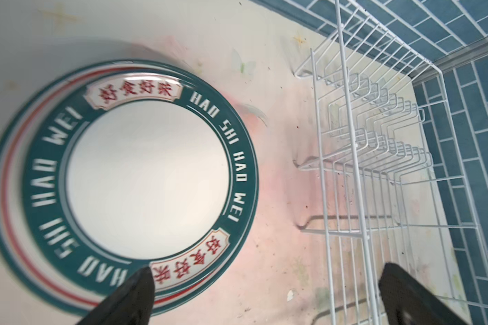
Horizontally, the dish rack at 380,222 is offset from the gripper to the right.
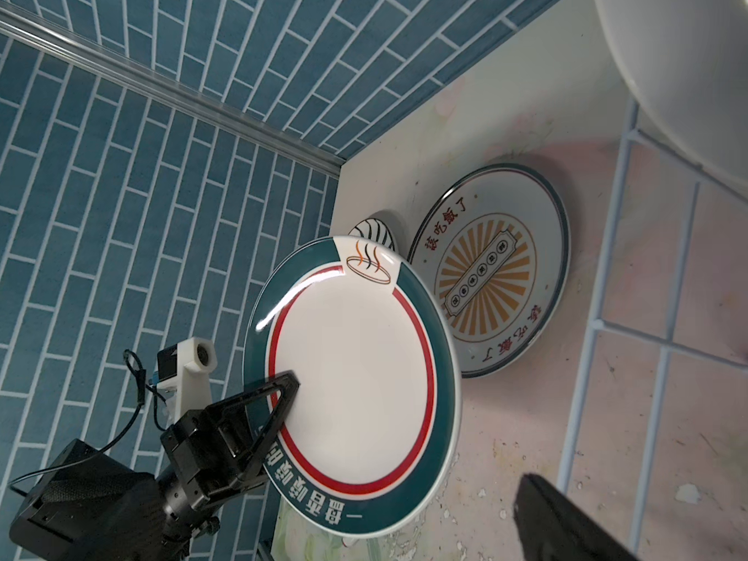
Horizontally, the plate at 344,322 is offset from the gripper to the right.
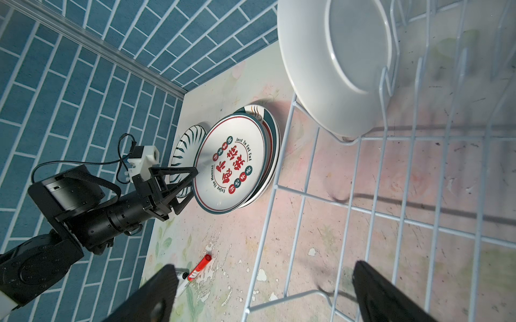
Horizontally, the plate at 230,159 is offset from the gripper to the left.
